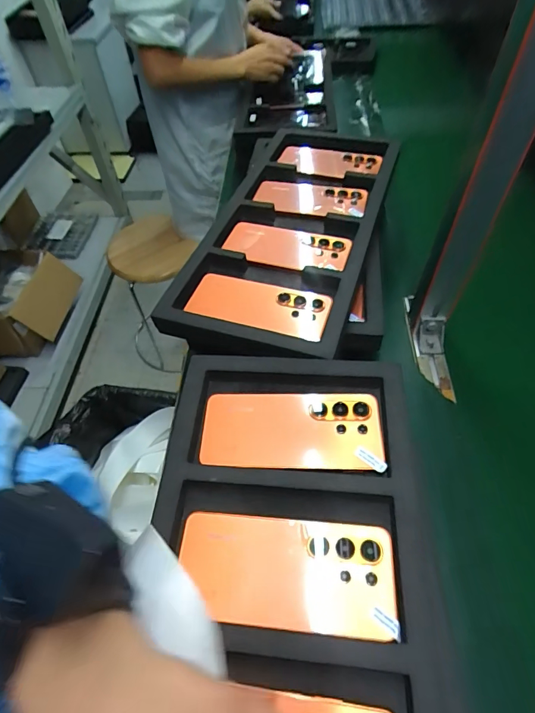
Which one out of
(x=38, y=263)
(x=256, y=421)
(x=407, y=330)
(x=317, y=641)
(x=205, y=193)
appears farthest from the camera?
(x=38, y=263)

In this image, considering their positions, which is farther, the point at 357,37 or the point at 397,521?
the point at 357,37

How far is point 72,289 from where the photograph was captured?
1.348 m

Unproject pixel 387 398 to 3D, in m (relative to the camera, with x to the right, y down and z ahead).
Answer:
(0.117, 0.041, 0.397)

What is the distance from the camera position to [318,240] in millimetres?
558

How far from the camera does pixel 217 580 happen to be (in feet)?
1.045

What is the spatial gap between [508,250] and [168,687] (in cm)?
173.9

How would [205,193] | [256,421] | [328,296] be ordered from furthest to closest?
[205,193] → [328,296] → [256,421]

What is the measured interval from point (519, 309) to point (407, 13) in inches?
44.99

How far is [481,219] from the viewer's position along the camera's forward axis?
1.558 ft

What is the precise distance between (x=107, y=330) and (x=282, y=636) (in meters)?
1.469

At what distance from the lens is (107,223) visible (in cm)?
155.1

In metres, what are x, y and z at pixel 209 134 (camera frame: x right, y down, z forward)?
(-0.136, -0.526, 0.957)

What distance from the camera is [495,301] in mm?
1665

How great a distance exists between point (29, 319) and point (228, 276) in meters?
1.066

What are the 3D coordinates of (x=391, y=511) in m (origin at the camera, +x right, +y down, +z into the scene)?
(0.102, 0.128, 0.338)

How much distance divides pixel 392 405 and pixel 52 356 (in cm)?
118.5

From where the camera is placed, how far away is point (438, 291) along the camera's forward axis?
1.864 feet

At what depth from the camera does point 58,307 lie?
133.7 centimetres

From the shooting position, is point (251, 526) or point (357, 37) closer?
point (251, 526)

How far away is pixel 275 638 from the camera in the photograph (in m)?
0.293

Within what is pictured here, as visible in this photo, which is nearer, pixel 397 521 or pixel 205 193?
pixel 397 521

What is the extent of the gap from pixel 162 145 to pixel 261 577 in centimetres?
99.8
